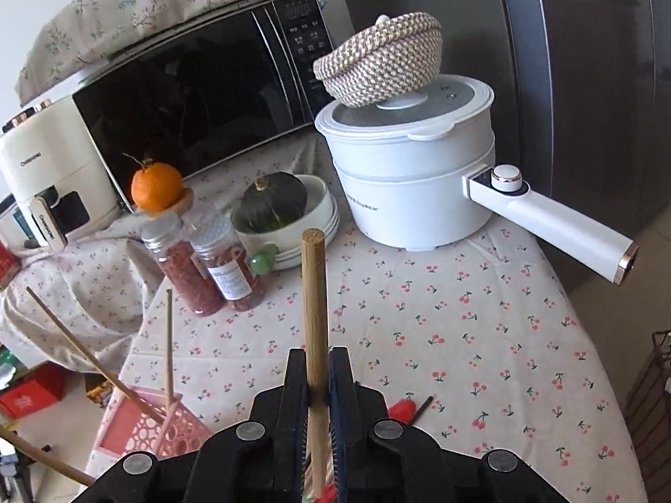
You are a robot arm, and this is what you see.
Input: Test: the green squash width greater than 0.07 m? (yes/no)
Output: Yes.
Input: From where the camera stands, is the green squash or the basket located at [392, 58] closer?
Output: Between the green squash and the basket located at [392, 58], the one more in the foreground is the basket.
